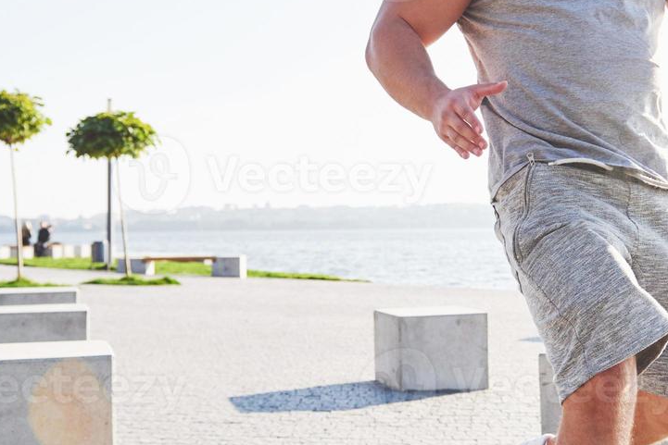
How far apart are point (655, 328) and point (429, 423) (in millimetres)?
4826

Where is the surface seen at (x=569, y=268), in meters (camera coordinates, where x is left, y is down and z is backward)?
(-0.54, 0.11, -2.33)

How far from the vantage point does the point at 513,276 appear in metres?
2.62

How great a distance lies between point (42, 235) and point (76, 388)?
4102 centimetres

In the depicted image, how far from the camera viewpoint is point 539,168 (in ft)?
8.10

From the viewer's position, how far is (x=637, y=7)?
106 inches

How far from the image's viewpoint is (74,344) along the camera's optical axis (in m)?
5.75

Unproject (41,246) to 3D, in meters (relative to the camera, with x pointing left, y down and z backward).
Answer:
(12.09, 0.99, -44.65)

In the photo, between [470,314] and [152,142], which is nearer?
[470,314]

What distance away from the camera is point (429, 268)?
5194 centimetres

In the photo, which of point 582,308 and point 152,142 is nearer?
point 582,308

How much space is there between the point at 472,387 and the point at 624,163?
19.9 feet

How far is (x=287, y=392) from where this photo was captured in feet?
28.2

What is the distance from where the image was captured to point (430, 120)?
7.67ft

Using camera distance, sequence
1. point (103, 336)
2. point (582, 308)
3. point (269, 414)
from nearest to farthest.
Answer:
1. point (582, 308)
2. point (269, 414)
3. point (103, 336)

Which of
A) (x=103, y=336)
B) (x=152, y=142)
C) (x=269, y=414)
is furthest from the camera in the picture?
(x=152, y=142)

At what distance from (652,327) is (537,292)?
0.29 m

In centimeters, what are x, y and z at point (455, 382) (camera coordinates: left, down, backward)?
(-100, 132, -839)

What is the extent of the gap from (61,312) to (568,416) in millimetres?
7390

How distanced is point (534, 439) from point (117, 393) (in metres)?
6.13

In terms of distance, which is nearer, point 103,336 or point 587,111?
point 587,111

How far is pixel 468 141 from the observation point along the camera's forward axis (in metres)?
2.25

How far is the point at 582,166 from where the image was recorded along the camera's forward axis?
249 cm
